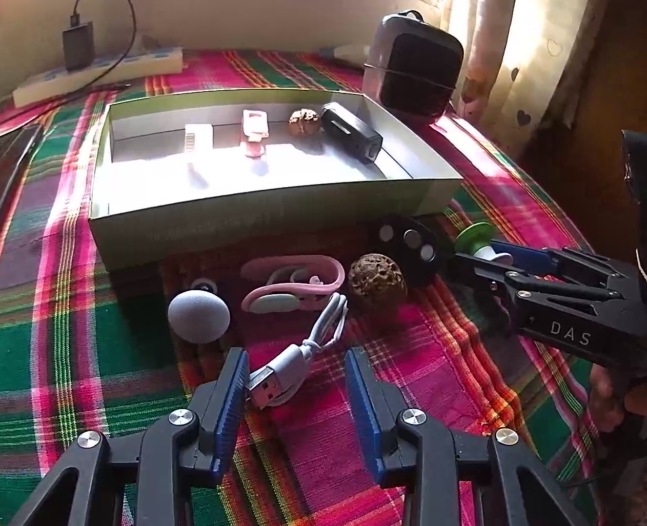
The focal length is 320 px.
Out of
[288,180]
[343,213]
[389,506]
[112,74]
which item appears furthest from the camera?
[112,74]

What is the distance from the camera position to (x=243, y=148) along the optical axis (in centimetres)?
22.7

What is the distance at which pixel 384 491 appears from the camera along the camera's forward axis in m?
0.10

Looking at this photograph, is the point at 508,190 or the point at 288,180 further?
the point at 508,190

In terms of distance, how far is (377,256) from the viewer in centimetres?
15.6

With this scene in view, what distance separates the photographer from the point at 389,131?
27.3cm

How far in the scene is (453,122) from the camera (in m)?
0.45

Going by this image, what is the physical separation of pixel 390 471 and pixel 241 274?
0.359 ft

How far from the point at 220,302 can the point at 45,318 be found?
0.313 ft

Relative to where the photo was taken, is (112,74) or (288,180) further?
(112,74)

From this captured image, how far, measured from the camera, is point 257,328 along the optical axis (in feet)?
0.46

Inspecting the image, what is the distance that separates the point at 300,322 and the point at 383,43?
0.32 meters

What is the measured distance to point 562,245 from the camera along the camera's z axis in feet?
0.94

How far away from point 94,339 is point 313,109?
10.35 inches

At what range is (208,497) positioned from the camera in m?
0.09

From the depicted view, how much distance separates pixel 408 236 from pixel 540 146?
3.303 ft

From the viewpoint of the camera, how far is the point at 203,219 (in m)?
0.14

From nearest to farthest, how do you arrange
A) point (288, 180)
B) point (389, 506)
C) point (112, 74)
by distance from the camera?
point (389, 506) → point (288, 180) → point (112, 74)

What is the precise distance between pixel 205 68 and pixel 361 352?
435mm

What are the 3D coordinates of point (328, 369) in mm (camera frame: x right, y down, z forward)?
(3, 48, 136)

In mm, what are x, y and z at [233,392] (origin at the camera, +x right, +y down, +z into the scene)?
(-27, 39, 87)

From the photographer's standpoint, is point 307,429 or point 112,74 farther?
point 112,74

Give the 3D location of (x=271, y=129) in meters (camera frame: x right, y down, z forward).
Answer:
(-0.044, -0.118, 0.259)
